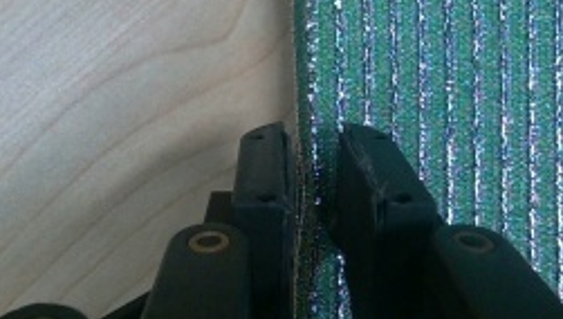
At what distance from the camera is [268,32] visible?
0.122 metres

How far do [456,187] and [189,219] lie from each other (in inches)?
2.46

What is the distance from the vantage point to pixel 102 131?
0.386ft

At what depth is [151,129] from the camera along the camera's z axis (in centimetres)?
11.9

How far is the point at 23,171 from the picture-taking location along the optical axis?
0.116m

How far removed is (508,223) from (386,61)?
0.045 metres

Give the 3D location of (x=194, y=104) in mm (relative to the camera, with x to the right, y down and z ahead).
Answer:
(-22, -14, 120)

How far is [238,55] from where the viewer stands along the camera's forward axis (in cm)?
12.1

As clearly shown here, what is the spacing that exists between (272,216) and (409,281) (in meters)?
0.024

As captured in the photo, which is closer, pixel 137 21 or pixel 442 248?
pixel 442 248

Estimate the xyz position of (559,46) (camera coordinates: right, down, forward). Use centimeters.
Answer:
(6.7, -2.7, 11.7)

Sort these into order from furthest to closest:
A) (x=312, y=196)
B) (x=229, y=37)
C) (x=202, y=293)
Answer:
(x=229, y=37) > (x=312, y=196) > (x=202, y=293)

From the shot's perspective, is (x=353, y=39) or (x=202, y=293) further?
(x=353, y=39)

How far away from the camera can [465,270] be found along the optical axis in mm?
66

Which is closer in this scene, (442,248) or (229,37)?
(442,248)

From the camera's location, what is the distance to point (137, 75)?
0.390 ft

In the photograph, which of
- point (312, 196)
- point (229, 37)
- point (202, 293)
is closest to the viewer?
point (202, 293)

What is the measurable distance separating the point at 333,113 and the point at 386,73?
15mm

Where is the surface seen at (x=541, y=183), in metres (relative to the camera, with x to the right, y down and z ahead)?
(0.063, 0.006, 0.119)

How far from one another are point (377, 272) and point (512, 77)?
0.228 ft

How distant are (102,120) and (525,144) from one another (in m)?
0.103

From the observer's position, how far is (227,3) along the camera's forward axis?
12.1 cm

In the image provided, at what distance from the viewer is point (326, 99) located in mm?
100
